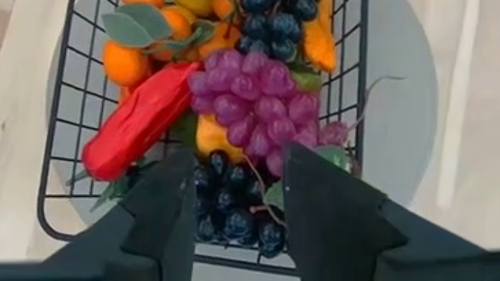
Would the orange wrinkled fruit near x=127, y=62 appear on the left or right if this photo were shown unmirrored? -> left
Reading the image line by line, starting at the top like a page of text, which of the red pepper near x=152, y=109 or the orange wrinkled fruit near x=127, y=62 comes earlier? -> the orange wrinkled fruit
